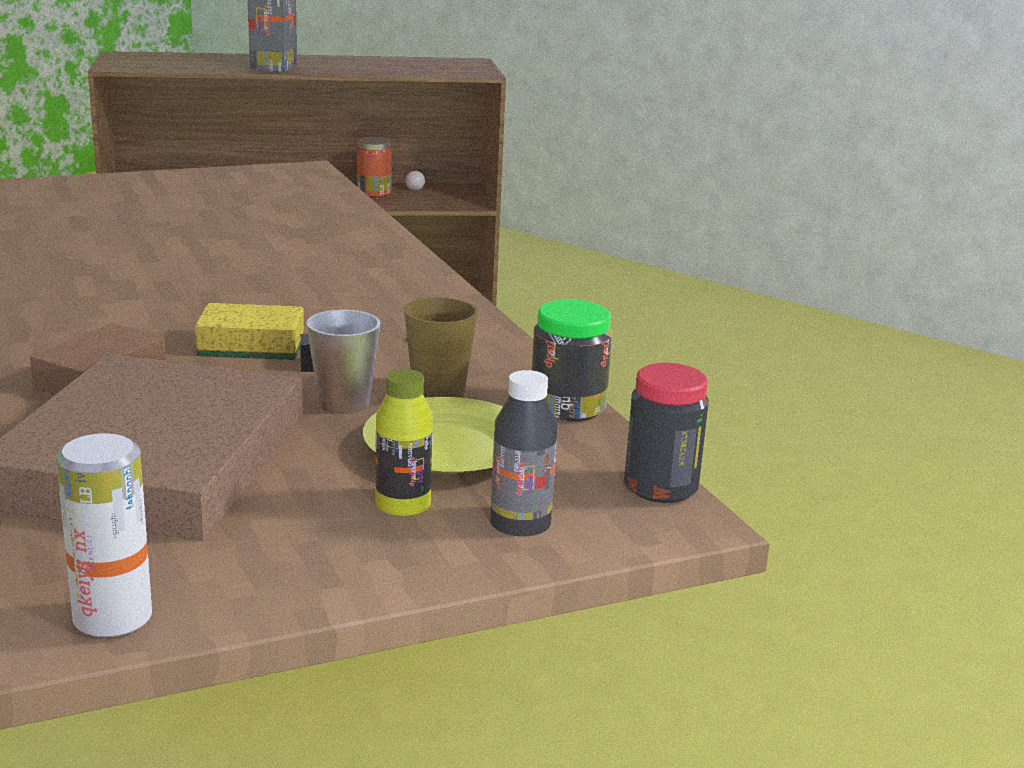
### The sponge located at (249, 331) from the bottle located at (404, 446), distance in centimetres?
~37 centimetres

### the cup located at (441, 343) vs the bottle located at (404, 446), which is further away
the cup

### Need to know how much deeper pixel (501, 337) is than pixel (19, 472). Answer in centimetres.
~42 centimetres

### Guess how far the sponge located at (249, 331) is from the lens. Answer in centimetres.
~135 centimetres

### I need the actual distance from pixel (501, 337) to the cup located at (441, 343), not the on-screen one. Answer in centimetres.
~21 centimetres

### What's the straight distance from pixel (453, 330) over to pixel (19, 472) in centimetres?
~41 centimetres

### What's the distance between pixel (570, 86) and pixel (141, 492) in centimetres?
~361 centimetres

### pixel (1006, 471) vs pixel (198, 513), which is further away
pixel (1006, 471)

